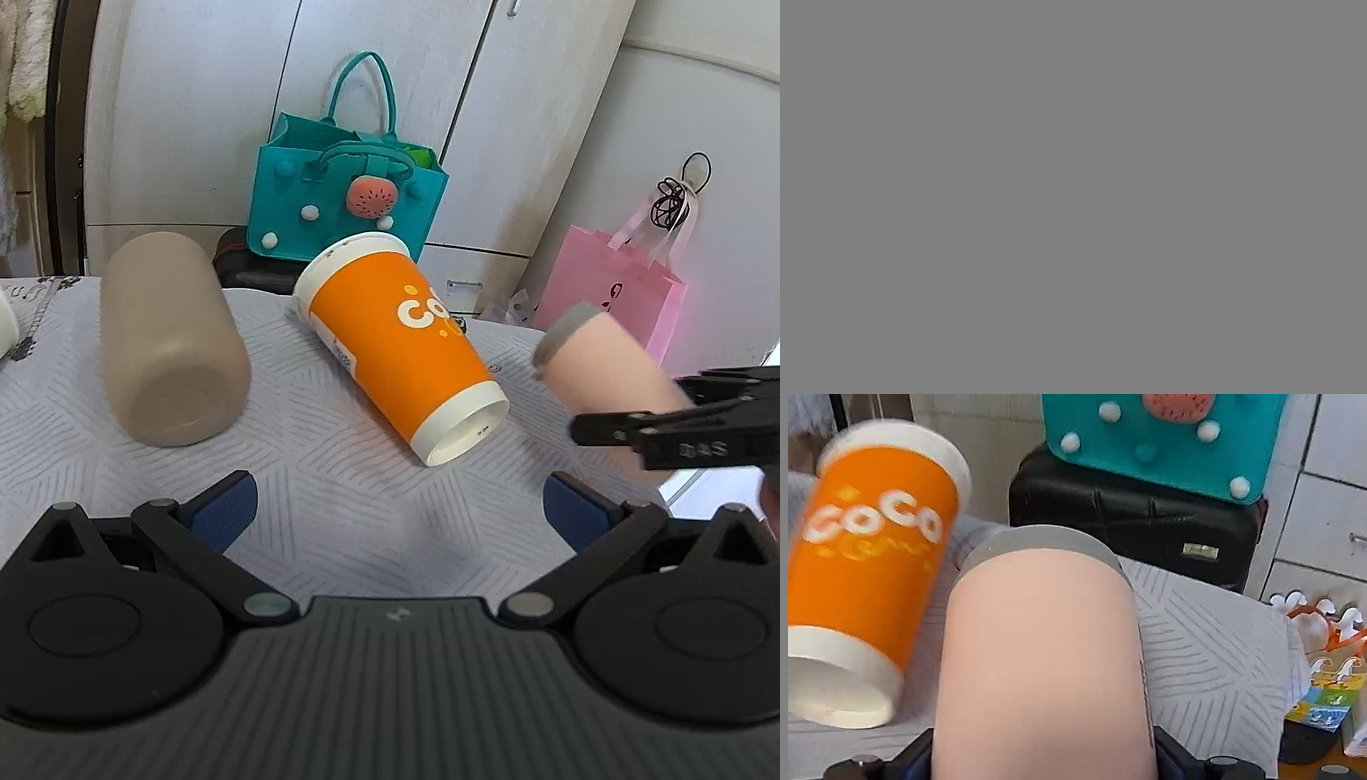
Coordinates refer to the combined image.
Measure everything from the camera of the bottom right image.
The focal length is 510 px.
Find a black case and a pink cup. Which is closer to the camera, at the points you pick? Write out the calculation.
Black case: pixel (1136, 524), depth ≈ 64.8 cm
Pink cup: pixel (1041, 695), depth ≈ 10.9 cm
Compare the depths: 10.9 < 64.8
Closer to the camera: pink cup
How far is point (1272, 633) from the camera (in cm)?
24.3
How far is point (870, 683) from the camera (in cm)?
18.0
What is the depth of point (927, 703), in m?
0.215
